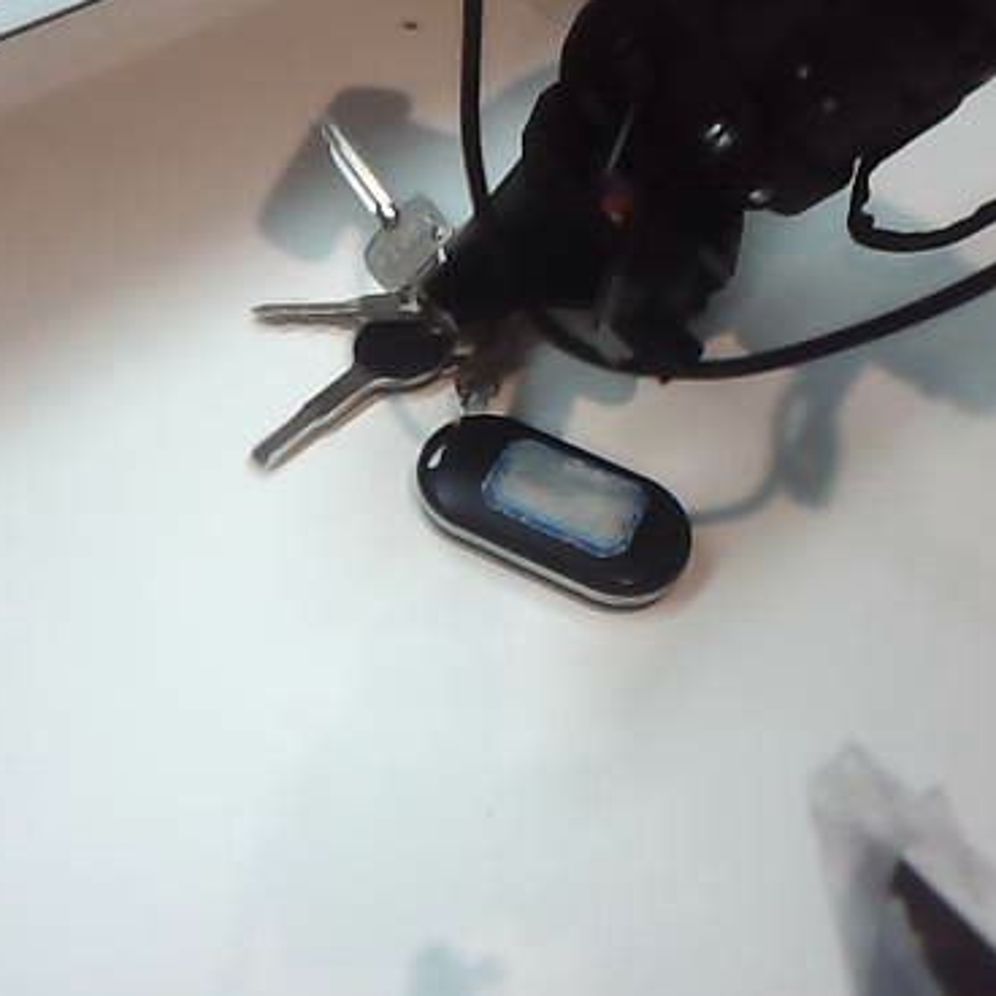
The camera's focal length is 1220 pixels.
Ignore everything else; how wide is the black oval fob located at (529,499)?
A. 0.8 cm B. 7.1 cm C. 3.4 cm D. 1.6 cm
C.
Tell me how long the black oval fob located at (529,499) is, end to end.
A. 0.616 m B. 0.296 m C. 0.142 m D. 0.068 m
D.
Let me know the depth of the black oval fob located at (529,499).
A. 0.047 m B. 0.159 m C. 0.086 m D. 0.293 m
D.
